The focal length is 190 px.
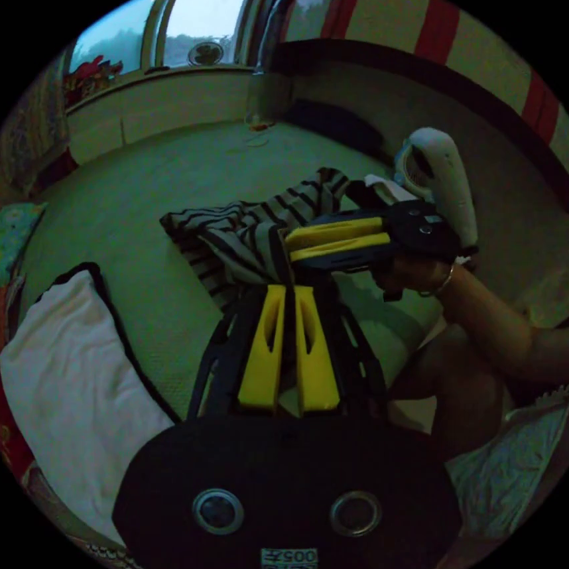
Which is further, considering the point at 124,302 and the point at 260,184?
the point at 260,184

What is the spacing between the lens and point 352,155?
1.12m

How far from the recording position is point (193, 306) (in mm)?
355

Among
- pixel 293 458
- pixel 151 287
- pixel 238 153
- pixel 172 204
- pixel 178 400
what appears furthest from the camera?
pixel 238 153

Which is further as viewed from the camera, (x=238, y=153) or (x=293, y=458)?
(x=238, y=153)

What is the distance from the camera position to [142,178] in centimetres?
62.4

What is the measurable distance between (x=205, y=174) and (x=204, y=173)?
1.5cm

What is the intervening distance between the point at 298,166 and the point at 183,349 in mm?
887

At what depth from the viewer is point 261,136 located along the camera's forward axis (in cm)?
104.9

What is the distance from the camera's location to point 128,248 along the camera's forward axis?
0.41 m

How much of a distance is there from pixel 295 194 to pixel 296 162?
504 mm

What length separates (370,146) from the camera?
1.19 metres

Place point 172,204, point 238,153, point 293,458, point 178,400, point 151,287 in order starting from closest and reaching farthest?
point 293,458, point 178,400, point 151,287, point 172,204, point 238,153

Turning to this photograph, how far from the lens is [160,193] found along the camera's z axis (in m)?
0.56

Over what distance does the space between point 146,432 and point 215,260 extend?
360 mm

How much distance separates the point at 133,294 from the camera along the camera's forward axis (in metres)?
0.35

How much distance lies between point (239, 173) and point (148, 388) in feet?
2.55

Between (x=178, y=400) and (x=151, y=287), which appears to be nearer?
(x=178, y=400)

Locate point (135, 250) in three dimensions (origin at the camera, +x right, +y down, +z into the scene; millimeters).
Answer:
(-402, -99, 410)

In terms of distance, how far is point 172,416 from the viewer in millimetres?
241

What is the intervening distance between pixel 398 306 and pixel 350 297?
15.4 centimetres

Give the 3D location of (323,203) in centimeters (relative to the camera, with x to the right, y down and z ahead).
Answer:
(10.4, -21.9, 47.2)

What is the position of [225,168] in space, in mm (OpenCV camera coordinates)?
(-257, -500, 703)
